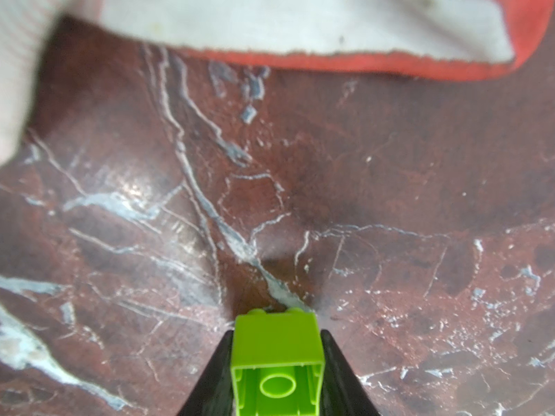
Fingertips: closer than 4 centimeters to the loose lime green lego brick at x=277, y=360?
Yes.
